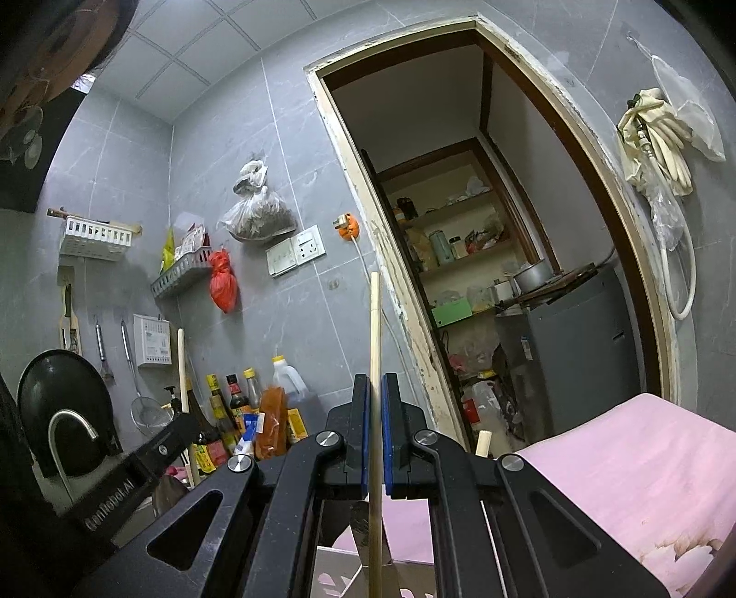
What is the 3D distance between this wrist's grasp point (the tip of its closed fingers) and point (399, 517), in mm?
263

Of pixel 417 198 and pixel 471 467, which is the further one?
pixel 417 198

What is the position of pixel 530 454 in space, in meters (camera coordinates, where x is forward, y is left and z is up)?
(0.298, -0.215, -0.193)

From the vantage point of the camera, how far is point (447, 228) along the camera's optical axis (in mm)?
1955

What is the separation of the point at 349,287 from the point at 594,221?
3.500 feet

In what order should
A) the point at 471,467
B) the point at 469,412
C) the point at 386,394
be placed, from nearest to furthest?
1. the point at 471,467
2. the point at 386,394
3. the point at 469,412

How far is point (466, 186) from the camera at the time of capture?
188.3 cm

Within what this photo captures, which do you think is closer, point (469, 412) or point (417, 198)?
point (469, 412)

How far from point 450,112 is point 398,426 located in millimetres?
2070

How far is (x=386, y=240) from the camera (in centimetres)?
69.5

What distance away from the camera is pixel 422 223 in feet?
6.42

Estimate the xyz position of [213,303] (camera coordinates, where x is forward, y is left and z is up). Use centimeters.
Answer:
(81.7, 50.8, 2.2)

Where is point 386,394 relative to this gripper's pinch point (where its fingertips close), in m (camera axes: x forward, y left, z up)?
(-0.024, -0.005, 0.004)

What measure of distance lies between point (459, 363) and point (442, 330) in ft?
0.84

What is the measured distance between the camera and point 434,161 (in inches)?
72.98

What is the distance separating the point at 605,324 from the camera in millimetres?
817

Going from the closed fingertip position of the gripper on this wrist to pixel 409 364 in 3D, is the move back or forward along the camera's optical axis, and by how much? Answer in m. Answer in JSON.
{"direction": "forward", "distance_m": 0.529}

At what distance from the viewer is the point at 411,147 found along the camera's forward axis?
184.9cm

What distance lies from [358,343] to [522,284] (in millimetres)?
978

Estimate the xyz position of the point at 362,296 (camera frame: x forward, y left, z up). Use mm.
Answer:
(686, 19, 33)

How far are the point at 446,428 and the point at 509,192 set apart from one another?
1.70 m

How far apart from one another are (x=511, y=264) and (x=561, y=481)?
187.4 cm

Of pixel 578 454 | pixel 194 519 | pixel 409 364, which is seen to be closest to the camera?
pixel 194 519

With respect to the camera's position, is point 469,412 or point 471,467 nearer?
point 471,467

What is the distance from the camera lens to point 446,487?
58mm

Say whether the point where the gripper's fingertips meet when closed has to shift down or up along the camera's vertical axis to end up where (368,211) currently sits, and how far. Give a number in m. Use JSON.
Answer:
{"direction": "up", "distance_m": 0.290}

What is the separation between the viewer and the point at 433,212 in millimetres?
1899
